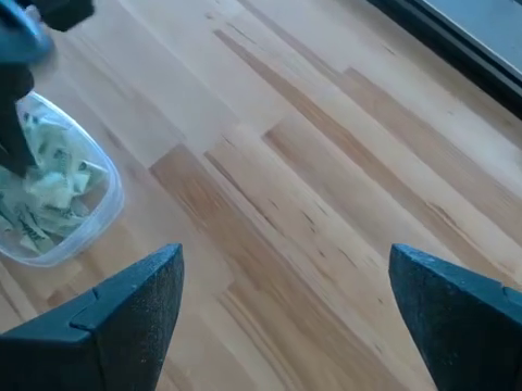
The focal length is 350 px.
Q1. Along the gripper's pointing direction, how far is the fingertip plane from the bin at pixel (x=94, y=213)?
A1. about 6.3 inches

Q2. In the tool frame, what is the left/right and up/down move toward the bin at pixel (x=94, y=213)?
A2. left: 5.6 inches, down: 2.2 inches

